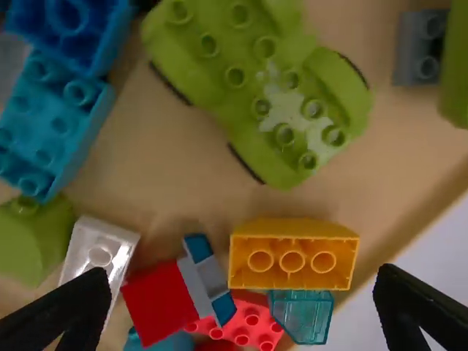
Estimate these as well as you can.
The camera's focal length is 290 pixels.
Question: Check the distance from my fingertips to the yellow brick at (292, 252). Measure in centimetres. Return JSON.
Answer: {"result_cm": 6.7}

